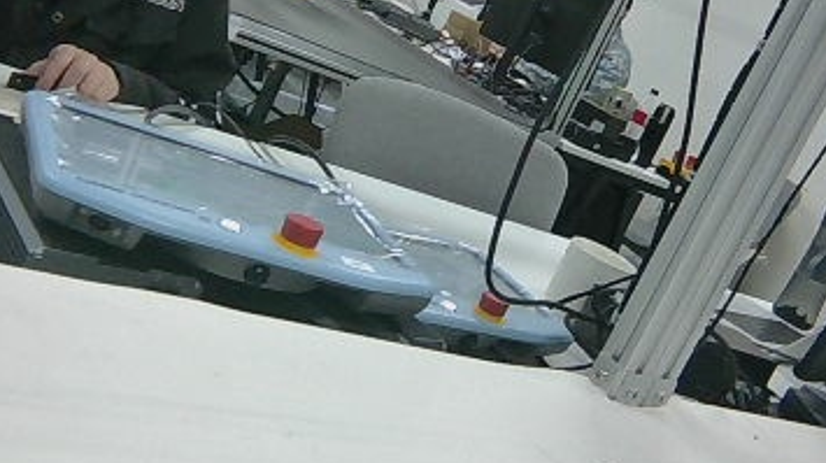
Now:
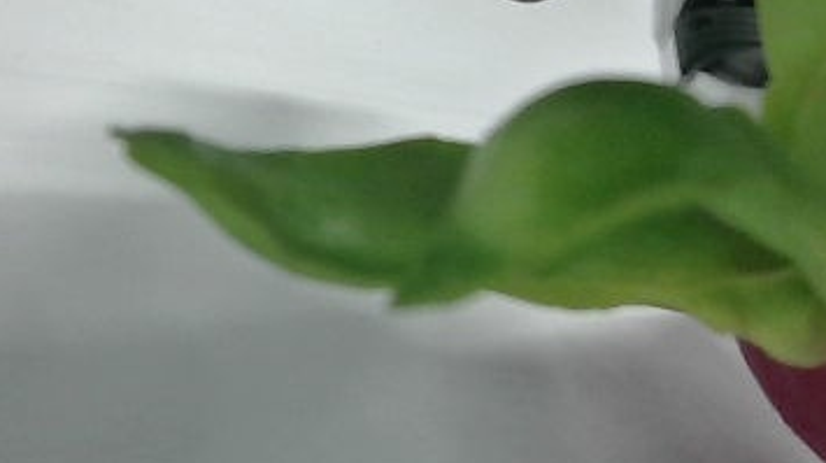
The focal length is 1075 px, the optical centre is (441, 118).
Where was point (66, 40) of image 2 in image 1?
out of view
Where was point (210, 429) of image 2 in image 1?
out of view
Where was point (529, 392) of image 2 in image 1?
out of view
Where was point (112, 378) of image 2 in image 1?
out of view
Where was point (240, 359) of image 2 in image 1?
out of view
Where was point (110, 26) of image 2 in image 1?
out of view
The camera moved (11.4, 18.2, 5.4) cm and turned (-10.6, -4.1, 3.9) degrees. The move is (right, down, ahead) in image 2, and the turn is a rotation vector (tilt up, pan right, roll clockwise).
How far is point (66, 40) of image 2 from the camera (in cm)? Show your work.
Match in image 1: out of view, so can't triangulate
Depth ≈ 28.0 cm
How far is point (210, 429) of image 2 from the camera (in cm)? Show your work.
Match in image 1: out of view, so can't triangulate
Depth ≈ 16.7 cm
